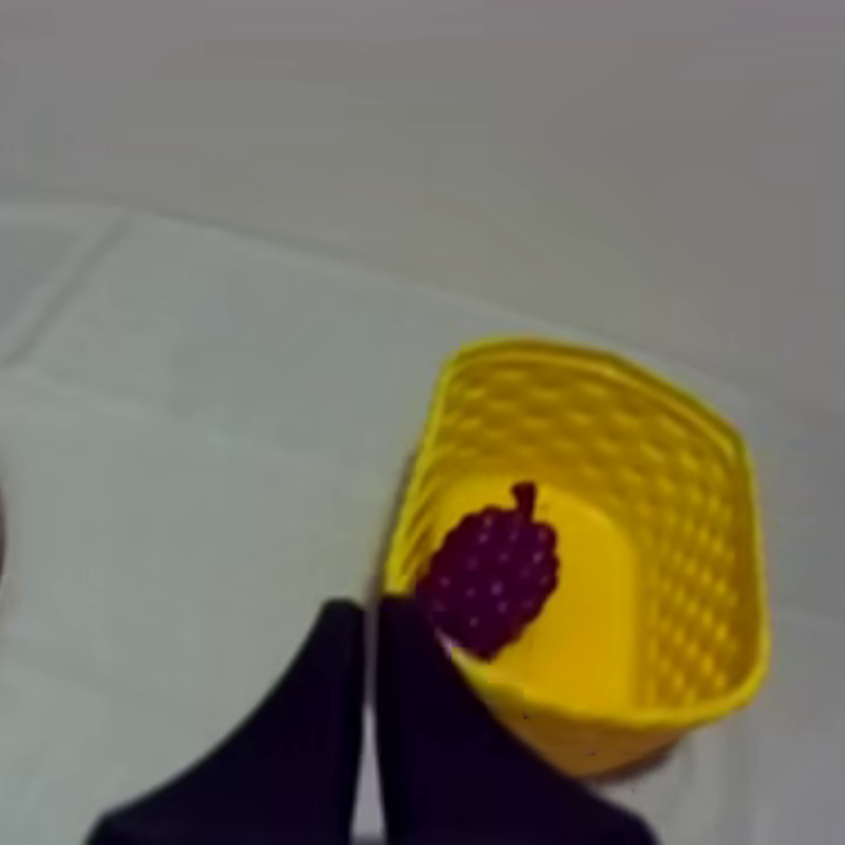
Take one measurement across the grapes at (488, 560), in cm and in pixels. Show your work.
Physical size: about 6.2 cm
Edge pixels: (455, 527), (540, 612)
Size in the image = sqrt((540 - 455)^2 + (612 - 527)^2) = 120 px
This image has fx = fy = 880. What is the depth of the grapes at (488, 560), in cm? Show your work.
Distance from the camera = focal length * physical size / size in the image = 880 * 6.2 / 120 = 45.5 cm
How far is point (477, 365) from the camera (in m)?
0.456
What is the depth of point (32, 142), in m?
0.605
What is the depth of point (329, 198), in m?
0.611
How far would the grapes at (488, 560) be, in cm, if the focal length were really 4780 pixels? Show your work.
Distance from the camera = focal length * physical size / size in the image = 4780 * 6.2 / 120 = 247.0 cm
